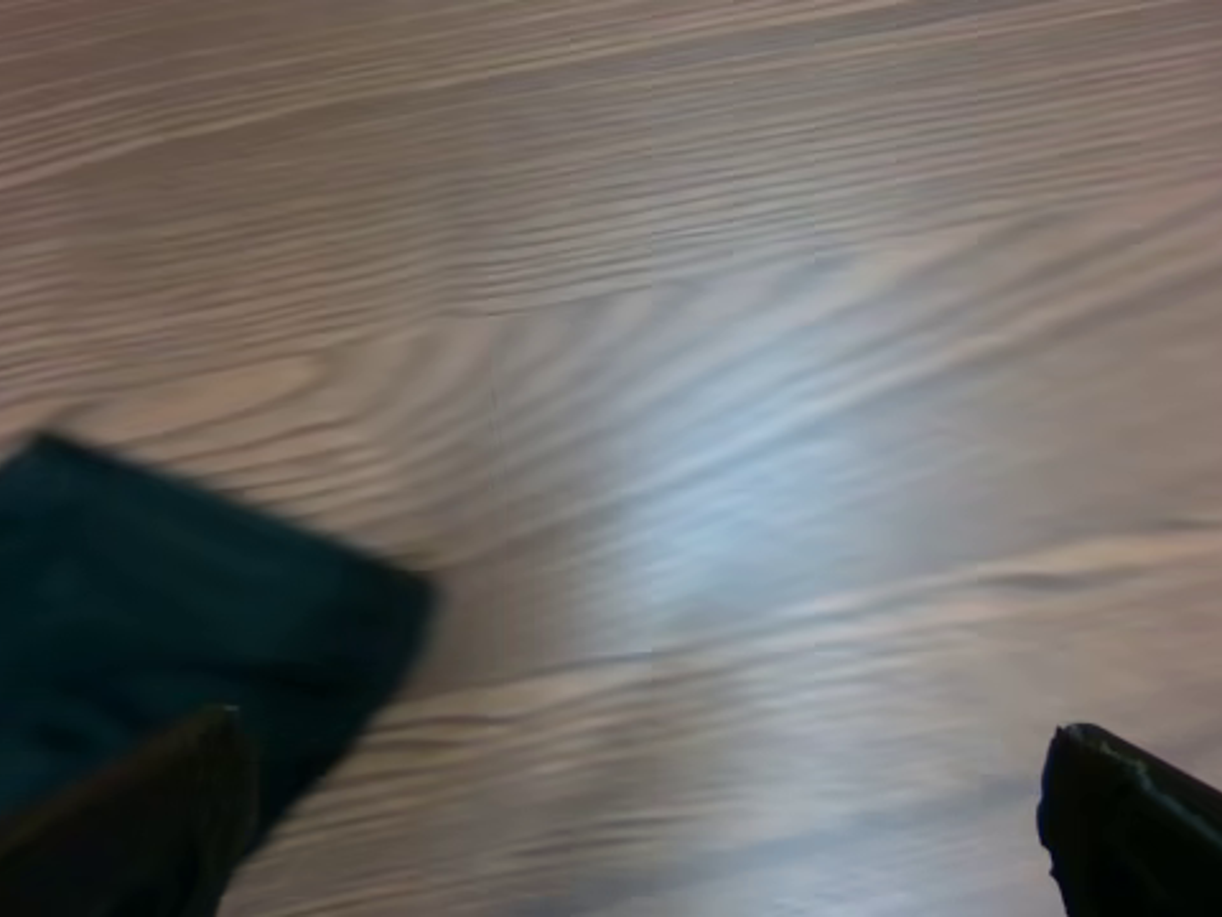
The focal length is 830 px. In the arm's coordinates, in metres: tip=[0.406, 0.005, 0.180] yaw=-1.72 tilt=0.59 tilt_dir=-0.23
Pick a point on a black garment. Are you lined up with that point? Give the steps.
Black garment: at (123, 602)
Going straight down, the gripper lands at: (621, 633)
Offset right in the picture ~ -0.160 m
Offset up in the picture ~ 0.008 m
Picture right, in the arm's axes = (cos(yaw), sin(yaw)) = (cos(-1.72), sin(-1.72)) = (-0.149, -0.989)
Picture up, in the arm's axes = (-sin(yaw), cos(yaw)) = (0.989, -0.149)
Move = offset right * picture right + offset up * picture up = -0.160 * (-0.149, -0.989) + 0.008 * (0.989, -0.149) = (0.032, 0.157) m
Target = tip + move = (0.406, 0.005) + (0.032, 0.157) = (0.438, 0.162) m
Length of the move = sqrt(0.032**2 + 0.157**2) = 0.160 m
Lined up (within 0.02 m)? 0.160 >= 0.02, so no
